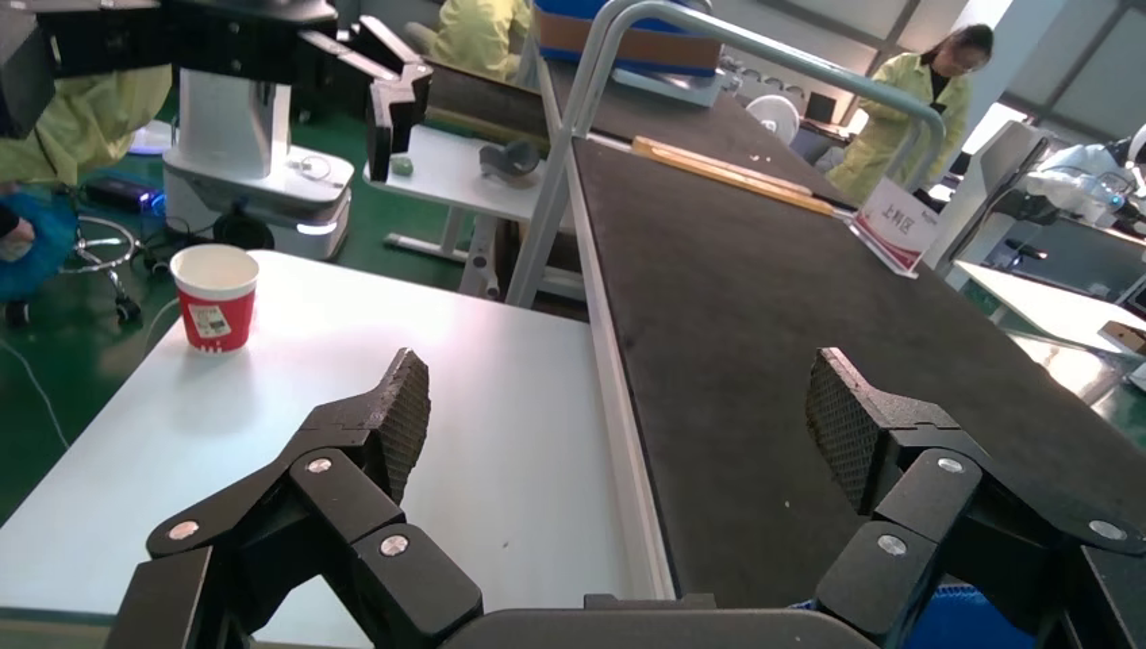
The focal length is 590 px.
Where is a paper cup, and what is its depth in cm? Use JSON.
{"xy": [212, 269], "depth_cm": 63.8}
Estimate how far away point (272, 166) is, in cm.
208.9
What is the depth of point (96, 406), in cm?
139.1
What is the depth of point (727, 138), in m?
1.45
